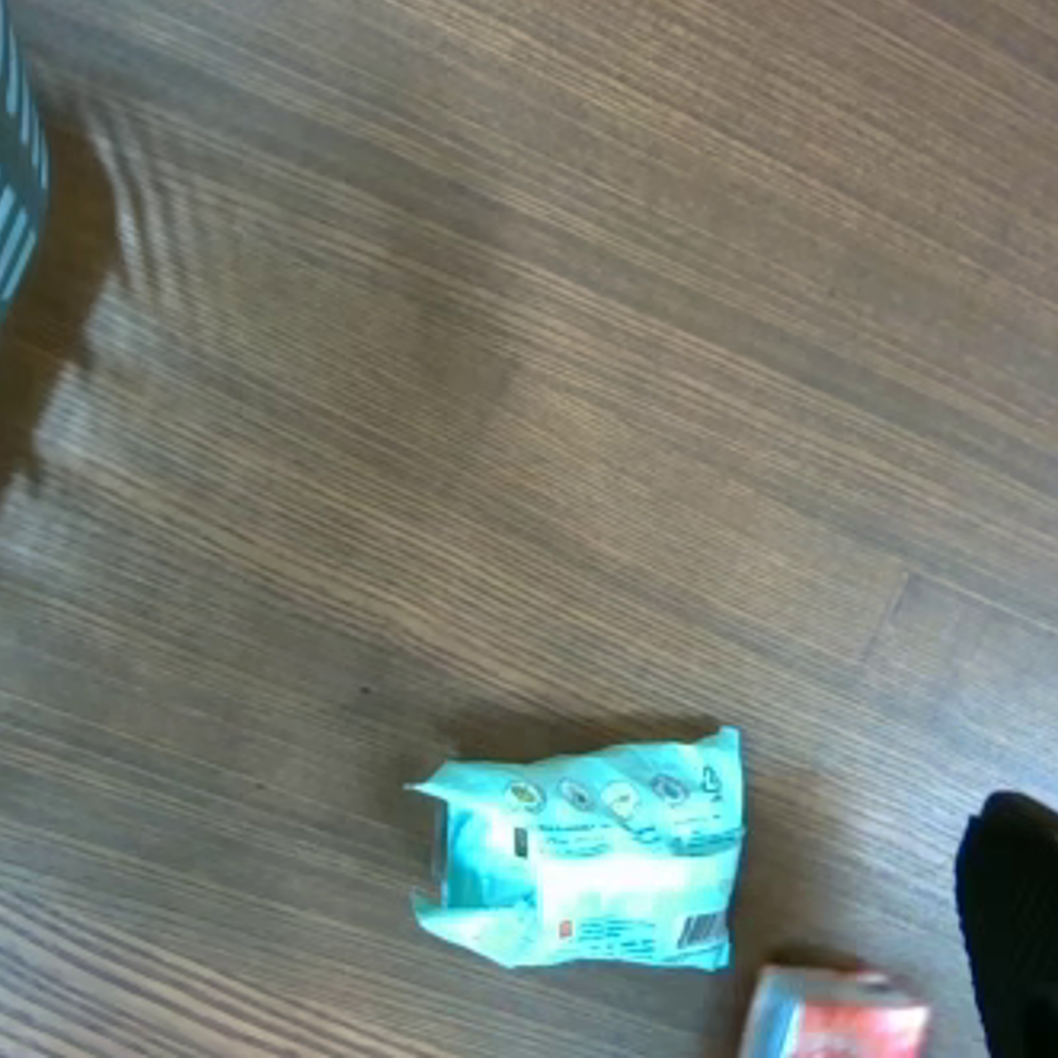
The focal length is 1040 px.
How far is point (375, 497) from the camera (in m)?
0.339
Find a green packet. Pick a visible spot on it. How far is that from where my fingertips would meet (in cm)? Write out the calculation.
Where the fingertips would meet: at (441, 853), depth: about 9.5 cm
Green packet: at (586, 855), depth: about 31.5 cm
Ahead = object depth - fingertip depth = 31.5 - 9.5 = 22.0 cm
Right of the fingertips: about 4.2 cm
Down from the fingertips: about 7.9 cm
Total distance = sqrt(ahead^2 + right^2 + down^2) = sqrt(22.0^2 + 4.2^2 + 7.9^2) = 23.7 cm
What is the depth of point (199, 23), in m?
0.324
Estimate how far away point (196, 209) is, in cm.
32.6
